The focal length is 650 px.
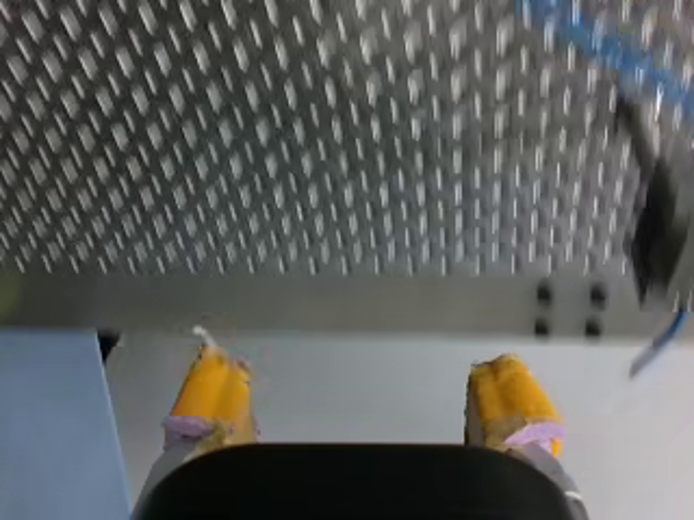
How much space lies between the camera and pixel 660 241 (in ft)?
0.73

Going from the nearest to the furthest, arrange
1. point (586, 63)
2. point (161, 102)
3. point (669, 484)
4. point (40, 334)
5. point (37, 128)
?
point (586, 63), point (161, 102), point (37, 128), point (40, 334), point (669, 484)

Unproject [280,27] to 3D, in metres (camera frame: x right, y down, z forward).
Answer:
(-0.030, -0.106, 0.301)

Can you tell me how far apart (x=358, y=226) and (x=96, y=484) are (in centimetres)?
50.0

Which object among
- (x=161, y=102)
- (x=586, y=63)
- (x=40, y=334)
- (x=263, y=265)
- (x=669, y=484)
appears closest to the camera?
(x=586, y=63)

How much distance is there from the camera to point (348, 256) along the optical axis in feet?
1.29

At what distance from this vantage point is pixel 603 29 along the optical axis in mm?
281

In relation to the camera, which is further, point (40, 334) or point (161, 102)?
point (40, 334)

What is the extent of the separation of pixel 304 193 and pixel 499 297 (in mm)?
137

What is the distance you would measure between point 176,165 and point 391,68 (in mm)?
134

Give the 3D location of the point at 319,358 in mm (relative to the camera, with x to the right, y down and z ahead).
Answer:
(-27, 98, 643)

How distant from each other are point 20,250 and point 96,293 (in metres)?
0.05

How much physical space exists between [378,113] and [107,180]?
6.51 inches

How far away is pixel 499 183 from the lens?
0.34m

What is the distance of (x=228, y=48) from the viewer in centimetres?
31.2

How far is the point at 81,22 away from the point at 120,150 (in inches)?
2.81

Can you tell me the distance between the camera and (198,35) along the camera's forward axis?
31.0 centimetres

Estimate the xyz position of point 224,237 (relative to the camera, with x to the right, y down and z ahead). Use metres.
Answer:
(-0.074, -0.014, 0.397)

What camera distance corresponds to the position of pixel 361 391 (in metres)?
0.66

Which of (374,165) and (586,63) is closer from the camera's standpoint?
(586,63)

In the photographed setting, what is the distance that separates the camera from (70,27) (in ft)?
1.04

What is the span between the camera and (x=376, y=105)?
321 mm

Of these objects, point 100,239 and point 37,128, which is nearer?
point 37,128
